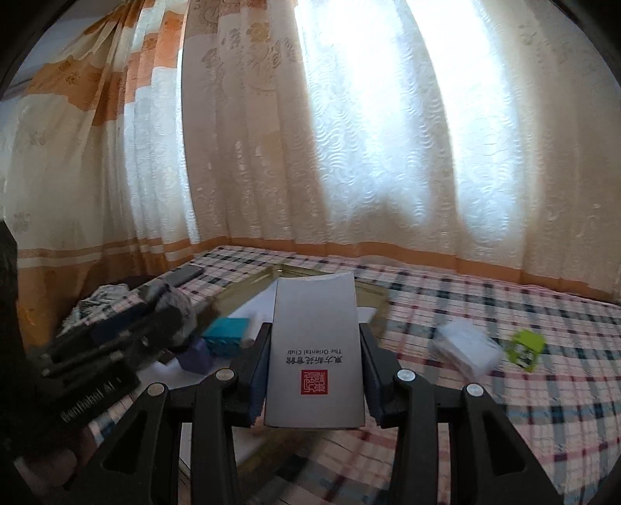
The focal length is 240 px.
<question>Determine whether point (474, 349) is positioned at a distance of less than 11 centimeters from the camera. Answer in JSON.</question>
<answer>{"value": false}</answer>
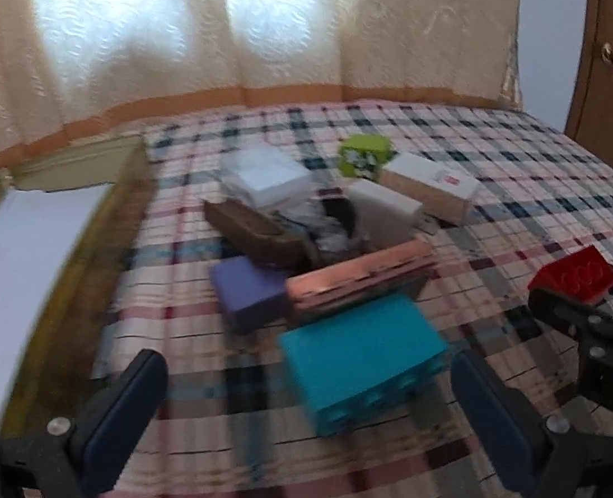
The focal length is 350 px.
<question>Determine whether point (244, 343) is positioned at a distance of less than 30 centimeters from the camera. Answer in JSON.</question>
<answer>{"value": true}</answer>
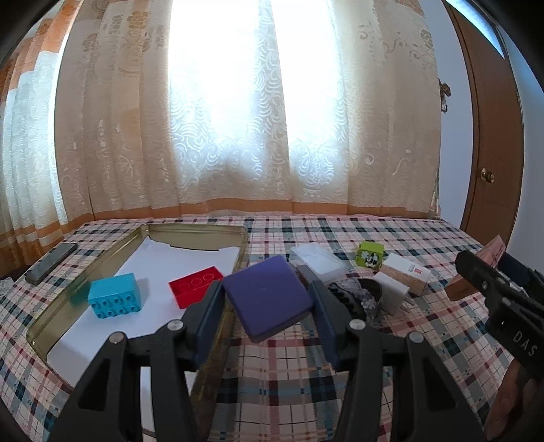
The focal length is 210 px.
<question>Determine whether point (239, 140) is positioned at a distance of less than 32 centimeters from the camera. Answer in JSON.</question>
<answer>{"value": false}</answer>
